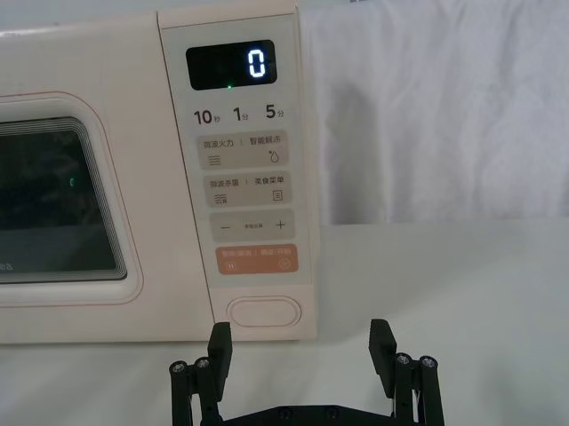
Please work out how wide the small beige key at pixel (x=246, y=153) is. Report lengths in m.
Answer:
I'd say 0.023 meters.
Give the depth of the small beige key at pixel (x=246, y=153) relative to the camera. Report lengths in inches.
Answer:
The camera is 8.8 inches from the small beige key at pixel (x=246, y=153).
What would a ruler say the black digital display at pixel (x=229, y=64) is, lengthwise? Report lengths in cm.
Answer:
Maybe 5.1 centimeters.
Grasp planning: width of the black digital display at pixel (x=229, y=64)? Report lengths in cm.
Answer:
2.4 centimeters, roughly.
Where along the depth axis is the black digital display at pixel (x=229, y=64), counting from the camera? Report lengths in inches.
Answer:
Its depth is about 8.1 inches.
